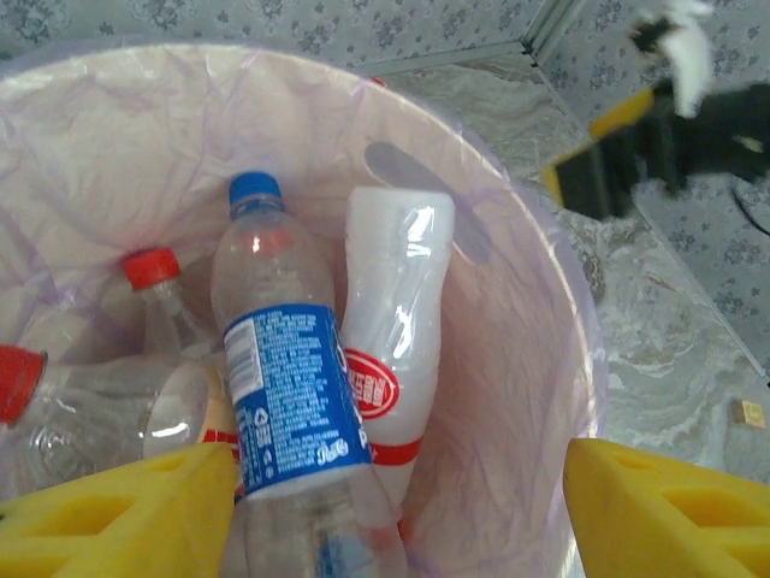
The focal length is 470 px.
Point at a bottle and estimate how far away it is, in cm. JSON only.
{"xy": [400, 228], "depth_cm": 22.8}
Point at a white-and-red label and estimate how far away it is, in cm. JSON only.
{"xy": [373, 382], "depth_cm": 23.5}
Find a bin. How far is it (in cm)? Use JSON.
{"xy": [126, 137], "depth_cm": 21.9}
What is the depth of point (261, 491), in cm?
18.7
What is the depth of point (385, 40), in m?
0.66
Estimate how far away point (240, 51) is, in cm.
20.4
